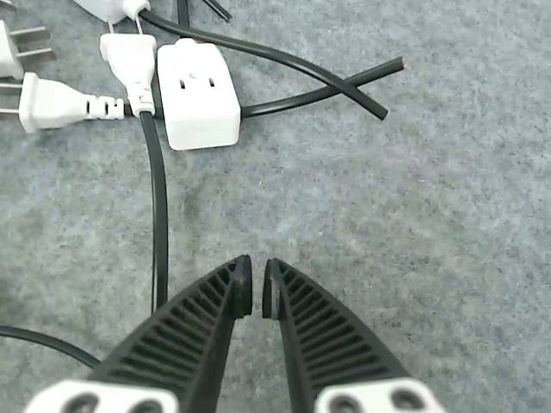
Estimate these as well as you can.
> Is pixel (x=52, y=116) in excess of 7.4 cm from the lens? (Y/N)
Y
> Estimate the distance between the camera and pixel (x=407, y=44). Reply in plain English.
Close to 22.6 cm.
> Taking depth into account, what's the distance between pixel (x=407, y=44) and pixel (x=45, y=231)? Reply in plain English.
Best guess: 20.8 cm.
> Is pixel (x=45, y=231) or pixel (x=437, y=205) the nearer one? Reply in plain English.
Pixel (x=45, y=231) is closer.
> Please report the distance between the lens and pixel (x=392, y=312). Reply in plain English.
Around 16.7 cm.
> Depth estimate for pixel (x=131, y=365), please. Reply in plain English.
It's roughly 8.2 cm from the lens.
